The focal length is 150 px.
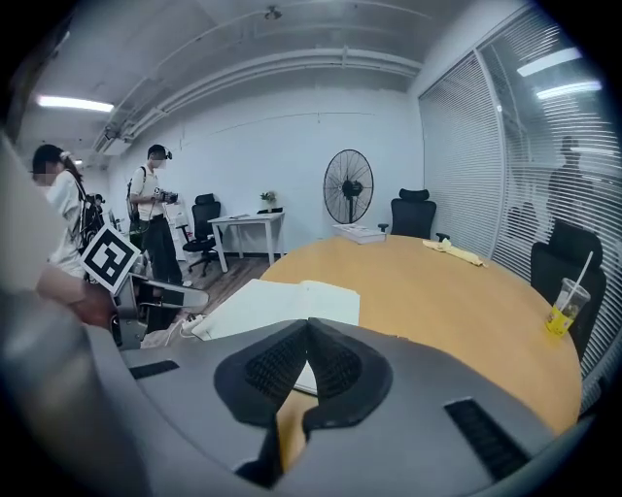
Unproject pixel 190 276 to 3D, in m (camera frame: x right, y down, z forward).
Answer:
(-1.771, 0.459, 1.805)

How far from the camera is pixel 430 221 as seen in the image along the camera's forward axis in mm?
1318

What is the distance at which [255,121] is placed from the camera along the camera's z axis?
1.709 meters

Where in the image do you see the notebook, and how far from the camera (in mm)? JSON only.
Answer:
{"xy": [283, 301], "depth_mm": 290}

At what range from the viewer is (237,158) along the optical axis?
6.240 feet

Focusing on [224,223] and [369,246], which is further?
[224,223]

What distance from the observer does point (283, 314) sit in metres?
0.252

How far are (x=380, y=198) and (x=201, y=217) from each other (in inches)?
106.92

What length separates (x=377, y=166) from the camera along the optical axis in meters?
1.713

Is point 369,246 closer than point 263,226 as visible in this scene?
Yes

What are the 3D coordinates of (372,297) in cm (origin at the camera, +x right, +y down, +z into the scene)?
(14.4, 11.9, 30.7)

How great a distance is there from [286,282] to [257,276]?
5.213 feet

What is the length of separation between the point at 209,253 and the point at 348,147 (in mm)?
2628

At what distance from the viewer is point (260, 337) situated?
0.071m

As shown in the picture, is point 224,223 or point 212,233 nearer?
point 224,223

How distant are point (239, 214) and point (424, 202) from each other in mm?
2532

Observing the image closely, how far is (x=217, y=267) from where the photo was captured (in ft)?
6.763

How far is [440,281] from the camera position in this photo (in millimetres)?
336
